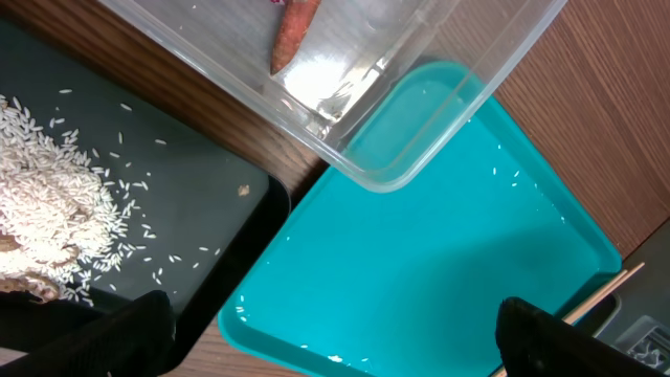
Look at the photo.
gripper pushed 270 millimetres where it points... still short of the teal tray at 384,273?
No.
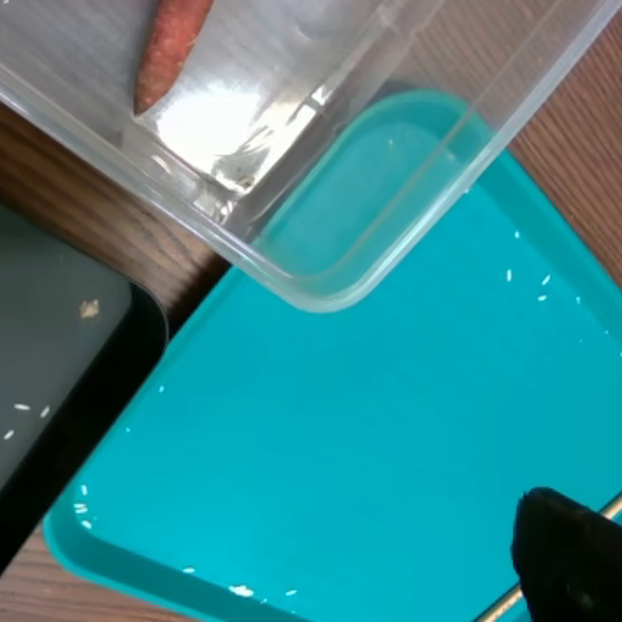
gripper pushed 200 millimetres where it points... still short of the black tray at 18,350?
No.
